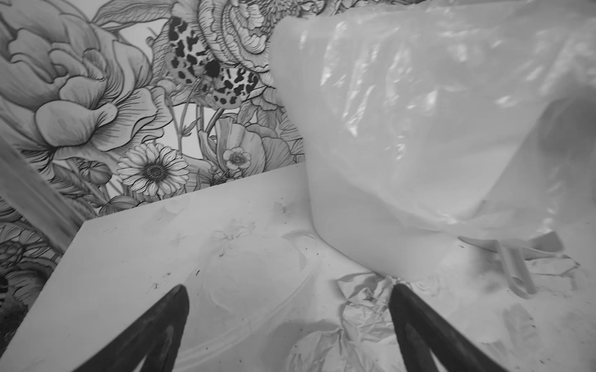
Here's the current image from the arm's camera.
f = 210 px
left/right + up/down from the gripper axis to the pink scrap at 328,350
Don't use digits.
Four centimetres to the right; fifteen centimetres down

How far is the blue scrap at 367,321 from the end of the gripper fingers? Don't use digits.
Twenty centimetres

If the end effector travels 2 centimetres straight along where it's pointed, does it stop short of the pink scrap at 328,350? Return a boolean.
True

